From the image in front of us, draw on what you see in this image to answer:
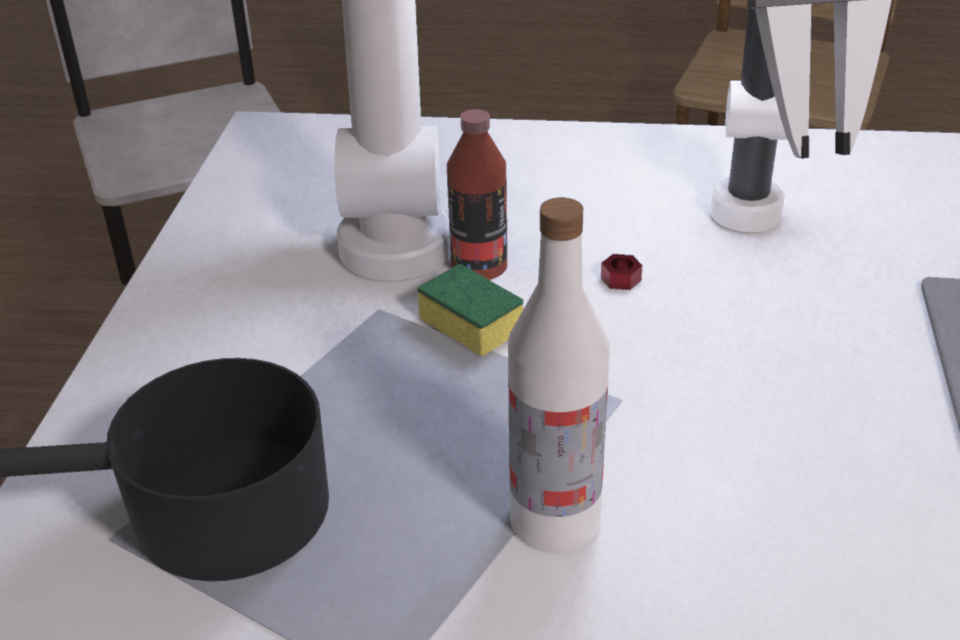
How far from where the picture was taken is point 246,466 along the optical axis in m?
1.021

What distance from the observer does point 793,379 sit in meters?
1.108

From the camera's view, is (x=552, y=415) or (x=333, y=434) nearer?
(x=552, y=415)

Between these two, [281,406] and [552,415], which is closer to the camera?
[552,415]

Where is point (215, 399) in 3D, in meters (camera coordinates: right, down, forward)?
(-0.233, 0.070, 1.018)

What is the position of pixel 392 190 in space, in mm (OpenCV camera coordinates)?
(-91, -135, 1203)

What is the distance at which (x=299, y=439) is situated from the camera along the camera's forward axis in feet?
3.355

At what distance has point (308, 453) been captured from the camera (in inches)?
35.77

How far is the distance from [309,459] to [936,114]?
3.098 metres

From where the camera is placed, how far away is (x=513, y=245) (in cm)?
130.9

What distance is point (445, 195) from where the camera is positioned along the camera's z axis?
1.402m

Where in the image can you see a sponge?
(469,308)

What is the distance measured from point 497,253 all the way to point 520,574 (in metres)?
0.421

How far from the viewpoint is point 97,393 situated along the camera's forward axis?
1.116 meters

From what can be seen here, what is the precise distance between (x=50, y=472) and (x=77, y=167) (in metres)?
2.672

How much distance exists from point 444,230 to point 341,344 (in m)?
0.192

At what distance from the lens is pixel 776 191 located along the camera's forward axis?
132.3cm

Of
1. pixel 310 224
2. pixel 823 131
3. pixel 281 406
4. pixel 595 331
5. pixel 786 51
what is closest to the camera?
pixel 786 51
